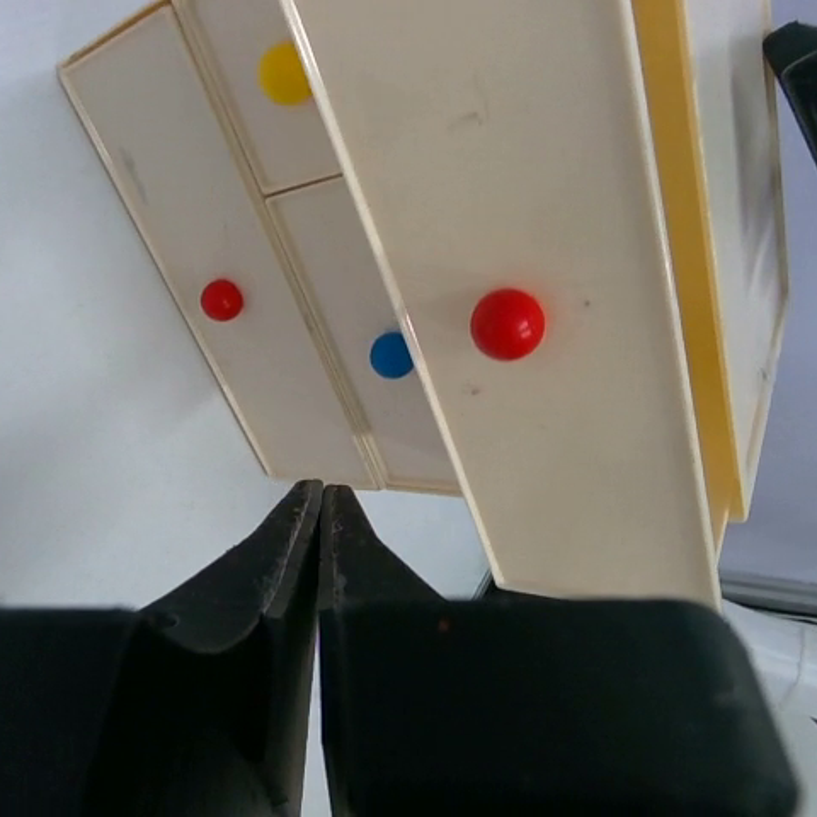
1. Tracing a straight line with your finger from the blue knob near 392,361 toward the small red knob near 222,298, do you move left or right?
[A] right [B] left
[B] left
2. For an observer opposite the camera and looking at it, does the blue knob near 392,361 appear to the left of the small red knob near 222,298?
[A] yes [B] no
[A] yes
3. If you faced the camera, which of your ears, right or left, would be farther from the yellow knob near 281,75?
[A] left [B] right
[A] left
